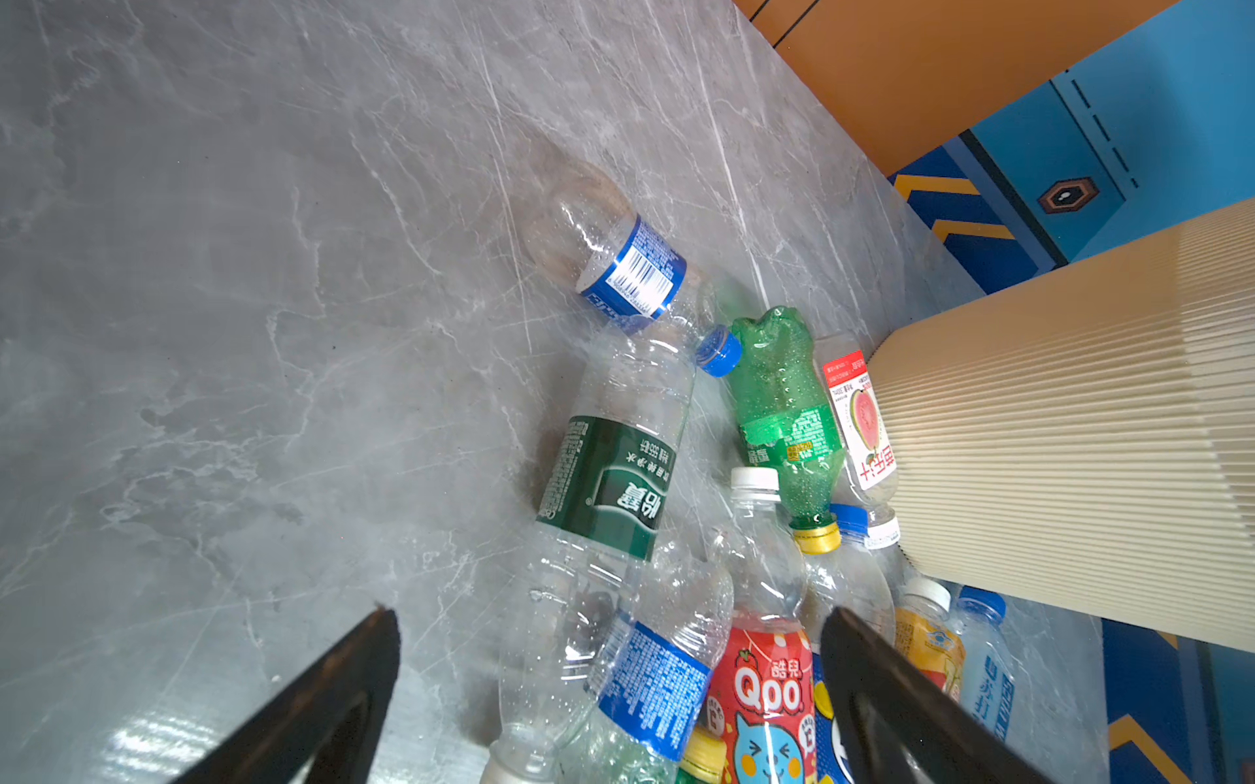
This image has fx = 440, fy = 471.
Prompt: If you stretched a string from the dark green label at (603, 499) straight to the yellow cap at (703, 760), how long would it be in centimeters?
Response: 14.4cm.

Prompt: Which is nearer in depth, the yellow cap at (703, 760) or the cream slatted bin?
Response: The yellow cap.

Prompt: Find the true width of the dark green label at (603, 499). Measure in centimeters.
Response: 5.8cm.

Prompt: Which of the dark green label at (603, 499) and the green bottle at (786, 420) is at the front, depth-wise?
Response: The dark green label.

